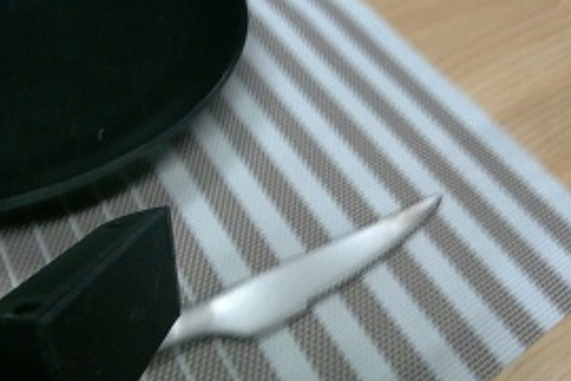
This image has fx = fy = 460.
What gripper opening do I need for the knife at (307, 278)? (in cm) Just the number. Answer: 1.9
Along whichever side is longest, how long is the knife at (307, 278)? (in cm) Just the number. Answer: 10.4
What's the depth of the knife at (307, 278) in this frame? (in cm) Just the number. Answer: 17.4
